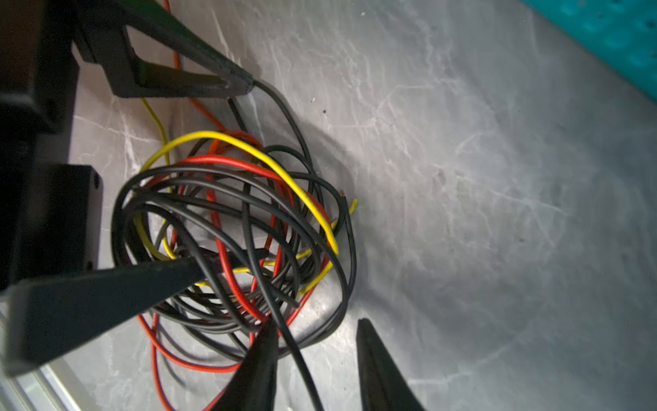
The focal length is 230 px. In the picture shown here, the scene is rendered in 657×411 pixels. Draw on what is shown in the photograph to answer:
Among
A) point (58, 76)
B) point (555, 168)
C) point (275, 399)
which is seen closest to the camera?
point (275, 399)

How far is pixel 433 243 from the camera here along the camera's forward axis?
0.124 m

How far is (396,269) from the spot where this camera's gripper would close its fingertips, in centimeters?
5.5

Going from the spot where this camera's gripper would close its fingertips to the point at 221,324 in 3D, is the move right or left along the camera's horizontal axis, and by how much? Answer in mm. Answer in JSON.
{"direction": "left", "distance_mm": 56}

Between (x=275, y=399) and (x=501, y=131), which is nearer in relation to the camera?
(x=275, y=399)

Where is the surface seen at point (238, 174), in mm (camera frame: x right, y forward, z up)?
(-37, 104, 11)

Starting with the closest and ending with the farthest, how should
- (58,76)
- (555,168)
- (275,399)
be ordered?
(275,399) → (58,76) → (555,168)

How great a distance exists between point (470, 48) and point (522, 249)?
0.325 feet

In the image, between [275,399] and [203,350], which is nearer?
[275,399]

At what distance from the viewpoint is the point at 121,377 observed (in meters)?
0.178

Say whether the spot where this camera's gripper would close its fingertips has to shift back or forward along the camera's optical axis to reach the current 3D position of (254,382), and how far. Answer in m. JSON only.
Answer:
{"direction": "back", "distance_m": 0.036}

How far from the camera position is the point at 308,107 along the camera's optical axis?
141 millimetres

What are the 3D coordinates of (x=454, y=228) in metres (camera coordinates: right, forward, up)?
(0.070, 0.122, -0.013)

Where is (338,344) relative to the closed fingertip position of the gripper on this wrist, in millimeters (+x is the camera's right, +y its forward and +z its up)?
(9, 41, -29)

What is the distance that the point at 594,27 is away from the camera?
0.095 metres

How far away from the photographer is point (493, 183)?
117mm

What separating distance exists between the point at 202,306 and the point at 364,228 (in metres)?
0.103

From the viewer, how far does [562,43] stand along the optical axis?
4.34 inches

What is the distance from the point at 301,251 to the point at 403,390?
0.084m

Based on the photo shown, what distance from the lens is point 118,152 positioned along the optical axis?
0.178 m

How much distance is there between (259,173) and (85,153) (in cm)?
18.3

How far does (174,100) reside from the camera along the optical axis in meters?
0.166

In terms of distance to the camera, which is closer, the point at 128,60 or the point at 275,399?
the point at 275,399

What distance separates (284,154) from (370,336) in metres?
0.104

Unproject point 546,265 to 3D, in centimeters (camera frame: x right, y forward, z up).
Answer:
(11.0, 11.2, -2.9)

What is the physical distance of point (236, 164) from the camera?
0.103 meters
